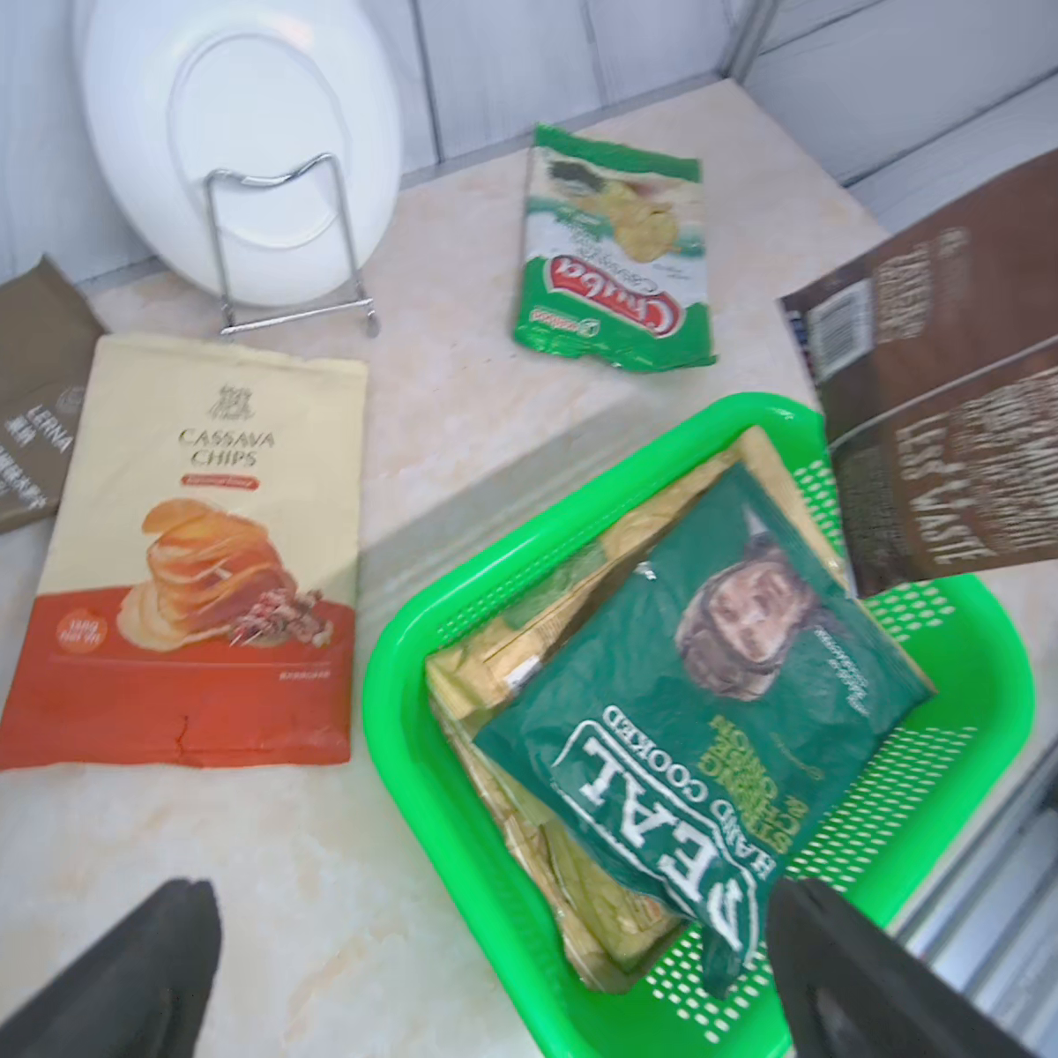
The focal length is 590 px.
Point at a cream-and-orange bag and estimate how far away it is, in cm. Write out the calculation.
Pixel: (187, 651)
Edges: (169, 761), (188, 340)
Span in pixels = √((188 - 169)² + (761 - 340)²) = 421 px
Actual span ≈ 27.6 cm
Depth = focal length × actual span / span in pixels = 590 × 27.6 / 421 = 38.7 cm
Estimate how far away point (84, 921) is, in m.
0.319
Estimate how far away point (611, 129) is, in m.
0.646
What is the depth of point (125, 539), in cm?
37.7
